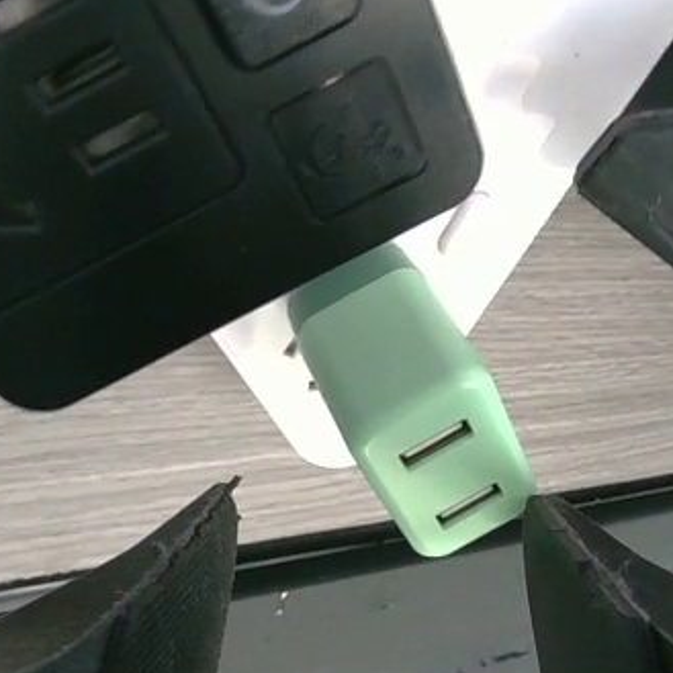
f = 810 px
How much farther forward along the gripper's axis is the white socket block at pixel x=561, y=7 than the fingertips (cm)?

6.0 centimetres or so.

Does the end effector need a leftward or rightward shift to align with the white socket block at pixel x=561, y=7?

I'm going with right.

